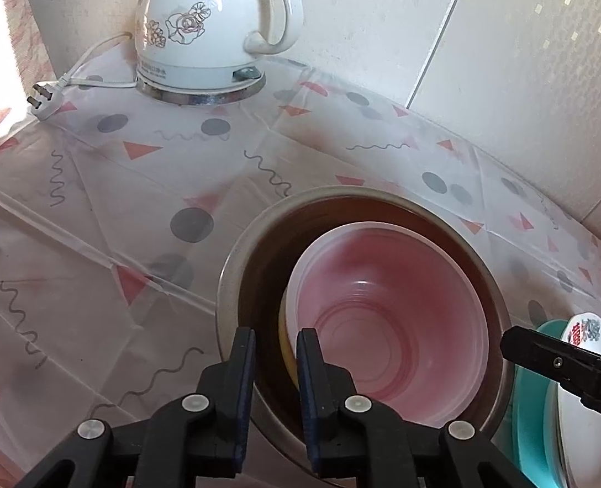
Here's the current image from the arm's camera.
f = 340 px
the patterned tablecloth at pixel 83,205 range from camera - 22 cm
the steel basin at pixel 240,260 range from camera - 16 cm
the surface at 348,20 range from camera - 36 cm
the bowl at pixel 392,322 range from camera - 21 cm
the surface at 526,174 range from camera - 44 cm
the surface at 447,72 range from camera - 38 cm
